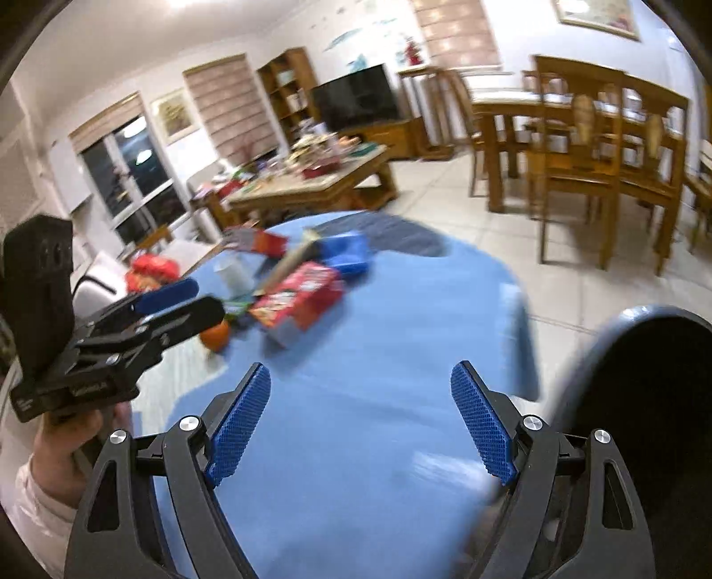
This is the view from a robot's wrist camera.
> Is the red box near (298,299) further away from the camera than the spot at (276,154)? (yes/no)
no
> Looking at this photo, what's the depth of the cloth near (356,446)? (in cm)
17.6
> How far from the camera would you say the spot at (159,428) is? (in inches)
9.1
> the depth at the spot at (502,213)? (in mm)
1633
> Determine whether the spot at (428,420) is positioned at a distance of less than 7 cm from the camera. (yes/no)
no
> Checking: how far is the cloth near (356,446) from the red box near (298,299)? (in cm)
15.3
